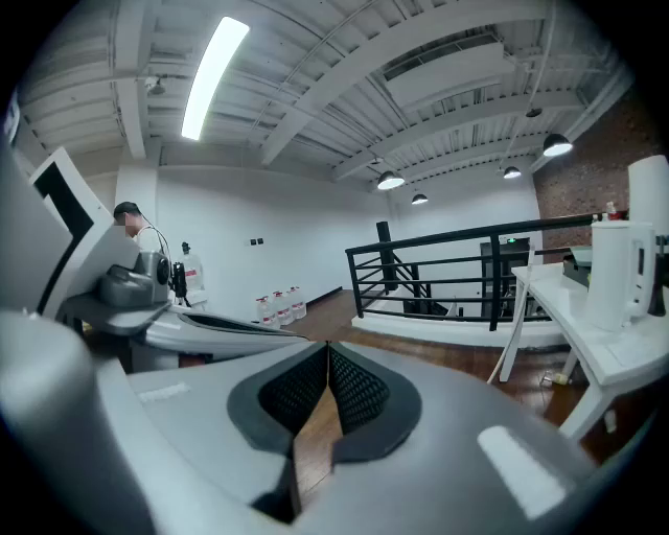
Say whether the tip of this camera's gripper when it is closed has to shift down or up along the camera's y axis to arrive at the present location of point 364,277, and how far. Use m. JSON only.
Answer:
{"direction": "down", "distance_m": 0.121}

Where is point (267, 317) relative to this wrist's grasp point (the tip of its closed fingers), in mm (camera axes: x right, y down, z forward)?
(-938, 727, 2054)

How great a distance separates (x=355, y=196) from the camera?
4270 millimetres

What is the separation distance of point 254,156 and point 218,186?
850mm

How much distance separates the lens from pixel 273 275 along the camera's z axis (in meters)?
2.524

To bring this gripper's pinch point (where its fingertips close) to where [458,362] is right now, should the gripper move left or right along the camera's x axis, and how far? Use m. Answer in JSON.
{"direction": "right", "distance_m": 1.011}

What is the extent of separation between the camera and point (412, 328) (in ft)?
4.736

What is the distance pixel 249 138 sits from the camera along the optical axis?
1.902 metres

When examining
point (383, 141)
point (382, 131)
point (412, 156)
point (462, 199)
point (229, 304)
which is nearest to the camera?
point (229, 304)

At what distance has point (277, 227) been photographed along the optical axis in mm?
2596

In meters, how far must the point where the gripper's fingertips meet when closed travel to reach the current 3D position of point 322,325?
2.214

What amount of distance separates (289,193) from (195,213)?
5.296 feet

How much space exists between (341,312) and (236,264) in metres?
1.768

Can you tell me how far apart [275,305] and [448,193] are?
20.724 feet

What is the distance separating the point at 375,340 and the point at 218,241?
2.370m

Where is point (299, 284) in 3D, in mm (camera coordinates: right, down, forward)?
(-593, 383, 2883)

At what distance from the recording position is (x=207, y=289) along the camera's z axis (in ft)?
5.883

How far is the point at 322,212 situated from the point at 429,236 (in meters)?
2.546

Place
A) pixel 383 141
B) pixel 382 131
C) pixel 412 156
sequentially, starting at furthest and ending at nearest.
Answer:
pixel 412 156 → pixel 383 141 → pixel 382 131

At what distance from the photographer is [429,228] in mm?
5300

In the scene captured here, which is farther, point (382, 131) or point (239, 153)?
point (382, 131)

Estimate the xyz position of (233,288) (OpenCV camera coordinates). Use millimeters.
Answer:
(-1414, 359, 2057)

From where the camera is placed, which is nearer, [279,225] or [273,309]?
[273,309]

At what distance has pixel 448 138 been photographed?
2471mm

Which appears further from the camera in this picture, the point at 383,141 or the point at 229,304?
the point at 383,141

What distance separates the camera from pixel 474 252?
13.428 feet

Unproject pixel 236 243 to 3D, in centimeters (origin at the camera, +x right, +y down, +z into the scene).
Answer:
(-139.4, -29.9, 211.4)
